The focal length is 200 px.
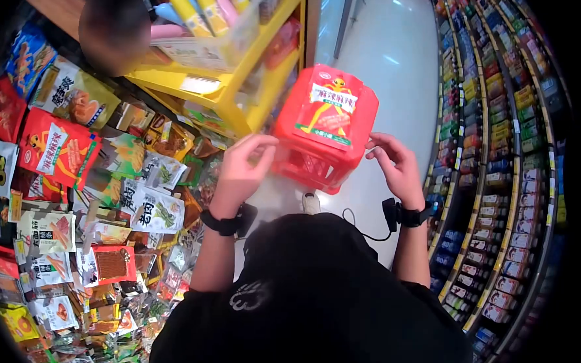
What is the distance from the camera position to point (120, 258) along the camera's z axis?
0.578 metres

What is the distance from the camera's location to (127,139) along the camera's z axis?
58.8cm

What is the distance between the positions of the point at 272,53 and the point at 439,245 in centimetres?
150.6

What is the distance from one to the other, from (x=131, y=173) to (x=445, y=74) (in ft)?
9.691

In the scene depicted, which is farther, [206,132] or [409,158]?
[206,132]

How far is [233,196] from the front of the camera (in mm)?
338

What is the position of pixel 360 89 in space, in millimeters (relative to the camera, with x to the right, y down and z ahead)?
(237, -300, 590)

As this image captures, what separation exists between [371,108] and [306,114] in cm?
22.1

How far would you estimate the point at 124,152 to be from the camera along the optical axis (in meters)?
0.576

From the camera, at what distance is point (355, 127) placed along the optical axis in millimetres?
579

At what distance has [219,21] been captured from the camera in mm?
262

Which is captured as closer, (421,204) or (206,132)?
(421,204)

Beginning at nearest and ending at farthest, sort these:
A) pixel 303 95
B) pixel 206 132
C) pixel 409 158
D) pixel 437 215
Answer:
pixel 409 158 < pixel 303 95 < pixel 206 132 < pixel 437 215

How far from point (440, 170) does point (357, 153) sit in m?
1.375

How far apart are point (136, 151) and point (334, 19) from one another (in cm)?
155.3

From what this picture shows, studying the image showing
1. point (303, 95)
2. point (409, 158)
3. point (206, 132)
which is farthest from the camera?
point (206, 132)

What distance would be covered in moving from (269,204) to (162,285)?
120.5 centimetres

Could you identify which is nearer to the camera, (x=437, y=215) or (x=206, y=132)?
(x=206, y=132)

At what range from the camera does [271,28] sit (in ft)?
1.202

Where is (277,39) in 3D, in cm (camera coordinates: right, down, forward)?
(-3.2, -45.9, 53.1)

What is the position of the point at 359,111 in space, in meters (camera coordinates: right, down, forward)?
(0.221, -0.217, 0.583)

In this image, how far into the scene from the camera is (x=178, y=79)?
34.7 cm

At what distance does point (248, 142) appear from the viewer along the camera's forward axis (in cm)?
33.5
